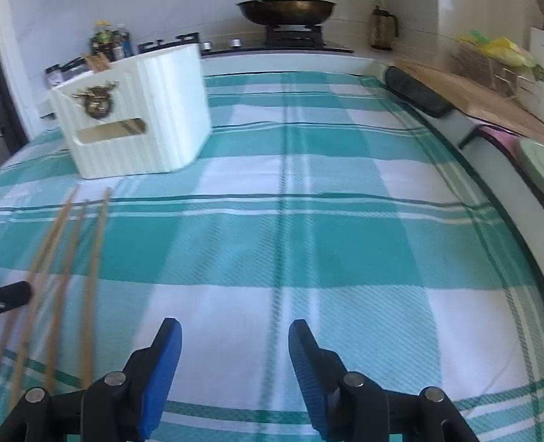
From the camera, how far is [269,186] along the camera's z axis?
0.829 feet

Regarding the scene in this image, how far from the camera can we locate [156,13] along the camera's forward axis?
930mm

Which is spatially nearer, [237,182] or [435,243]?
[435,243]

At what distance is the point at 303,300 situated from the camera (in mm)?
161

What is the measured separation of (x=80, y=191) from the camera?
0.27 m

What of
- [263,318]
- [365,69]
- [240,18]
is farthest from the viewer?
[240,18]

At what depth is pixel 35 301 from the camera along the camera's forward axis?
0.15 metres

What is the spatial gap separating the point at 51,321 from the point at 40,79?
0.97 meters

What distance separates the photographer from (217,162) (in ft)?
0.96

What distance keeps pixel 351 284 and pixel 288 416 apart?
0.09m

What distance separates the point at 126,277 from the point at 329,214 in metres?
0.16

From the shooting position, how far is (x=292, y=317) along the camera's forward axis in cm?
15.3

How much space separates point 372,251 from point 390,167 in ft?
0.43

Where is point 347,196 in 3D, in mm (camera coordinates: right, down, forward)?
(65, -22, 238)

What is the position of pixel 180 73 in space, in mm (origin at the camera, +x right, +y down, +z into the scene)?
(-84, -149, 241)

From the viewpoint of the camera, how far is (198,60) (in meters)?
0.29

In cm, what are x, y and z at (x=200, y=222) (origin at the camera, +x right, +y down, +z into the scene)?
(-5.7, 0.1, 21.7)

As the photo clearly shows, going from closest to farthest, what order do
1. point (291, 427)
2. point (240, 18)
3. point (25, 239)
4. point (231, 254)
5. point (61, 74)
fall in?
point (291, 427) < point (231, 254) < point (25, 239) < point (61, 74) < point (240, 18)

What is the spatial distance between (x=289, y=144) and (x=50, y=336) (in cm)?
29.6

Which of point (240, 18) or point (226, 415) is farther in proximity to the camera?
point (240, 18)

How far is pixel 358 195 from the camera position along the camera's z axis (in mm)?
238

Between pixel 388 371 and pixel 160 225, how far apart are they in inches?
7.62

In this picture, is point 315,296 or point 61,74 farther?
point 61,74
